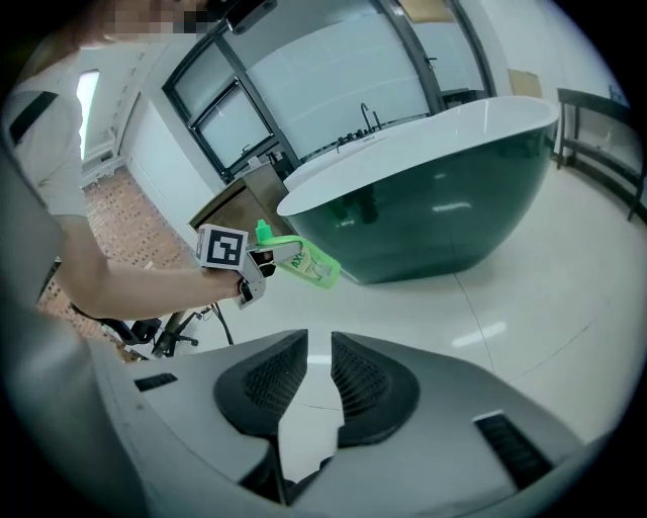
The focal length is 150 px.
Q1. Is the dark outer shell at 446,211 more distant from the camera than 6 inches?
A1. yes

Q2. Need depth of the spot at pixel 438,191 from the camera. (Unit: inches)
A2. about 12.3 inches

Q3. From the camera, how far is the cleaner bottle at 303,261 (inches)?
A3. about 13.9 inches

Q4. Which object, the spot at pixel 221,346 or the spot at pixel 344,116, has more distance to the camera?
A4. the spot at pixel 344,116

